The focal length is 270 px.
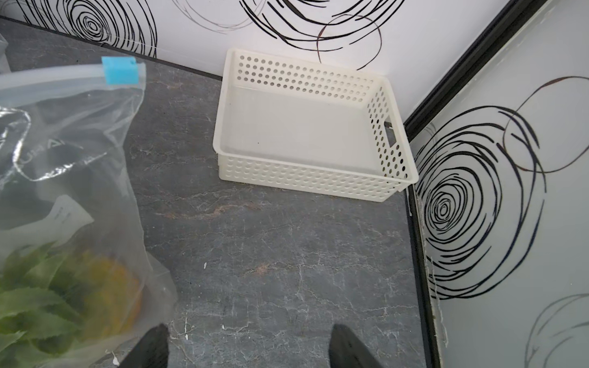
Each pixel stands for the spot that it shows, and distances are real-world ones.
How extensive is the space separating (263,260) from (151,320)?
0.570 ft

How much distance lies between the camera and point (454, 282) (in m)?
0.499

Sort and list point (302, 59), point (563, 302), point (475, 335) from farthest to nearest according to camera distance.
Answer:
point (302, 59), point (475, 335), point (563, 302)

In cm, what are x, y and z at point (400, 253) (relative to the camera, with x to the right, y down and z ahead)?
(17.5, 11.2, 50.6)

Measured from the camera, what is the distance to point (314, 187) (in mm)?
494

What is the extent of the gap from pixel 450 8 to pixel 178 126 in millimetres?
513

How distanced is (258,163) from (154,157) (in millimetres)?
193

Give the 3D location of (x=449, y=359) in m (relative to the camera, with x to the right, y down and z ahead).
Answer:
(0.234, 0.253, 0.469)

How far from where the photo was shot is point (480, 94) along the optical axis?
545 mm

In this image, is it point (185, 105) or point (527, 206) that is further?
point (185, 105)

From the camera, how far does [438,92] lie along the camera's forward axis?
0.613 metres

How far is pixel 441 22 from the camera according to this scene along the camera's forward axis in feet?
1.727

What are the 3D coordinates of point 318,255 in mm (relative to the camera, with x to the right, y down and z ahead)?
(35, 108, 457)

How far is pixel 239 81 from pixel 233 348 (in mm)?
471

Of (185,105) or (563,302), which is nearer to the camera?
(563,302)

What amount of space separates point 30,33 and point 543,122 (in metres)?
0.934

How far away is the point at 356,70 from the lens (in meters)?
0.602

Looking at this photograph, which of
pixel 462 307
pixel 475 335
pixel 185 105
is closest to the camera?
pixel 475 335

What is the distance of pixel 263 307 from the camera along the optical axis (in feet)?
1.279

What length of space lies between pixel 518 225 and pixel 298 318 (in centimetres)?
32.1

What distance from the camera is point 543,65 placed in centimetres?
45.0

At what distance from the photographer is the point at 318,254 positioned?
0.458 meters

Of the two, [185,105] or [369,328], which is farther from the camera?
[185,105]
